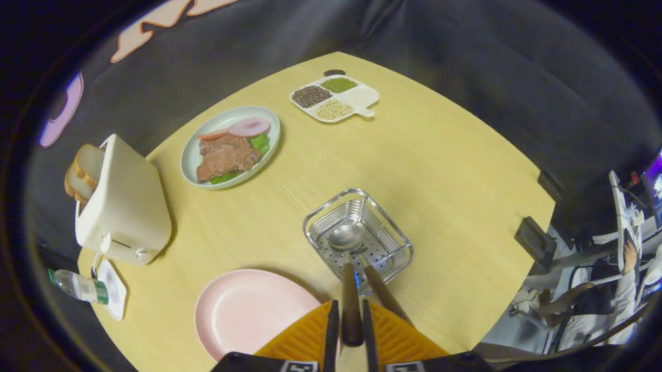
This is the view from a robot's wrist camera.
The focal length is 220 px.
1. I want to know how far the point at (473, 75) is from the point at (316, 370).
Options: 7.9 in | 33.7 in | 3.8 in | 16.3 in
33.7 in
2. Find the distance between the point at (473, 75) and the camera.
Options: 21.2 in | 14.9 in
21.2 in
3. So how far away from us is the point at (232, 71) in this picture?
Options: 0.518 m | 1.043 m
0.518 m
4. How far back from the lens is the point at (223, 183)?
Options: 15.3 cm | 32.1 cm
32.1 cm
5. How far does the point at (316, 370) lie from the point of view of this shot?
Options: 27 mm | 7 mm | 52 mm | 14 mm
52 mm
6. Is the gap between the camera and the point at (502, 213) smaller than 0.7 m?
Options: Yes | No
Yes
